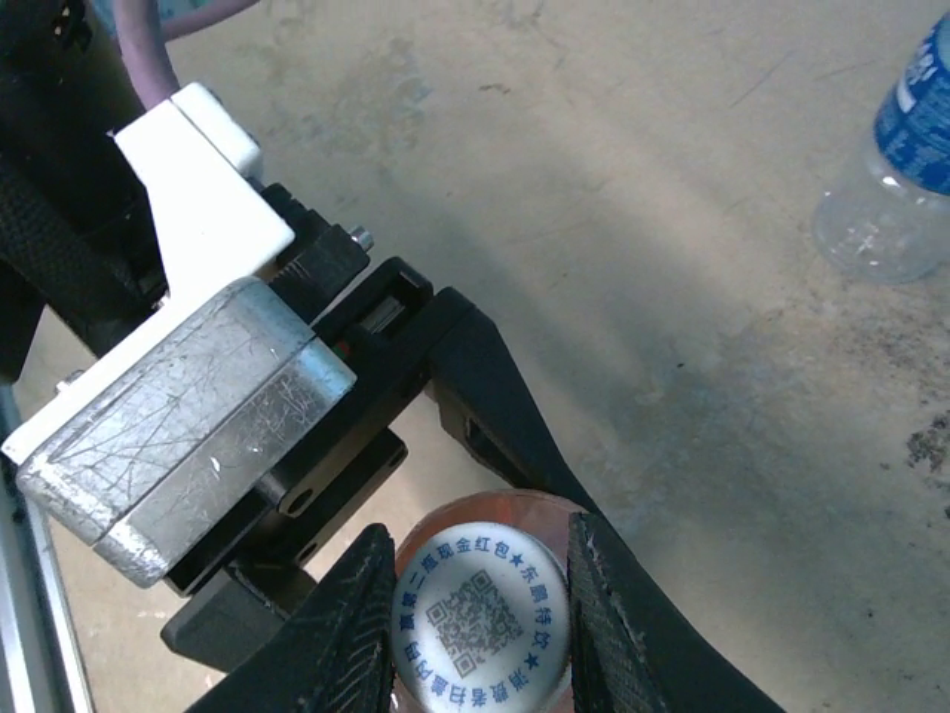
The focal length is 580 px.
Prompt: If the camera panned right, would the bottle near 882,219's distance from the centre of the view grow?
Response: no

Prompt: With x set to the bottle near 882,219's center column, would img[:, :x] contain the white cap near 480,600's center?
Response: yes

